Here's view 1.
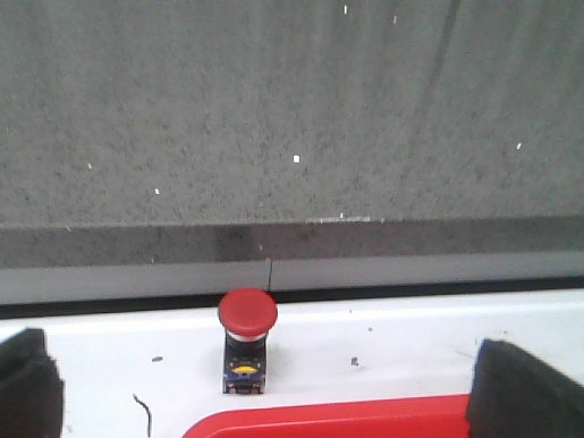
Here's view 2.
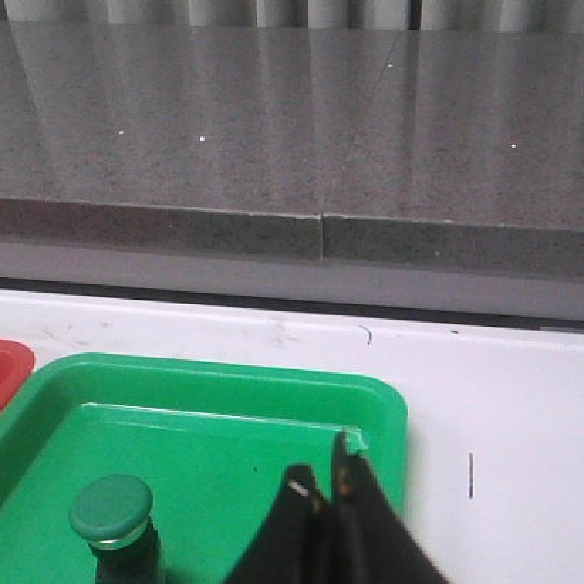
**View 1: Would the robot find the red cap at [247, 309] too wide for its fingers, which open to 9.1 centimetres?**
no

